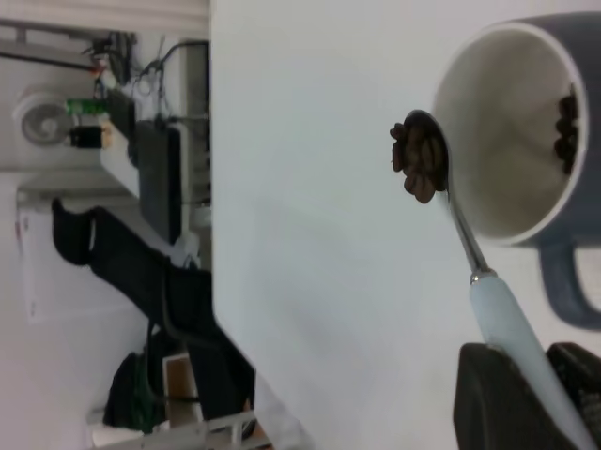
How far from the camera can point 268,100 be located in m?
0.606

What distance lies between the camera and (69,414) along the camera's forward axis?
315.8 cm

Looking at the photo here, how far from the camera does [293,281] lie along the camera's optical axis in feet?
1.934

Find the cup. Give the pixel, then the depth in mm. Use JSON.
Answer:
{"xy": [488, 179], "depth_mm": 243}

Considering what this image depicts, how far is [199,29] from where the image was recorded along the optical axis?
0.789 m

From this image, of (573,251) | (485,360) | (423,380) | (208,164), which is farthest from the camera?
(208,164)

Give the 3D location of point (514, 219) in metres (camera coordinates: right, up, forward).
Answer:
(0.083, 0.004, 0.219)

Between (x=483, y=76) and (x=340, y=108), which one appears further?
(x=340, y=108)

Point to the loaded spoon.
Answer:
[498,310]

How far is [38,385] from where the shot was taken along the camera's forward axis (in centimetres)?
305.4

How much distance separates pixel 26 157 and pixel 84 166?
0.269 m

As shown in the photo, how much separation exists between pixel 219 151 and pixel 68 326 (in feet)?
8.566

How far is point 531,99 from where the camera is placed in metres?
0.245

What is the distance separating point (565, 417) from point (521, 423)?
0.092ft

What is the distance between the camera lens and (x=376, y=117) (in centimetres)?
42.8

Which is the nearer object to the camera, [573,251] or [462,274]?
[573,251]

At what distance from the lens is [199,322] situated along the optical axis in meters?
2.082

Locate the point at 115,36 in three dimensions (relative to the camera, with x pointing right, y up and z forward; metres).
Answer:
(-0.529, 0.570, 1.686)

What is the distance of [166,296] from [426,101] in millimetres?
1888
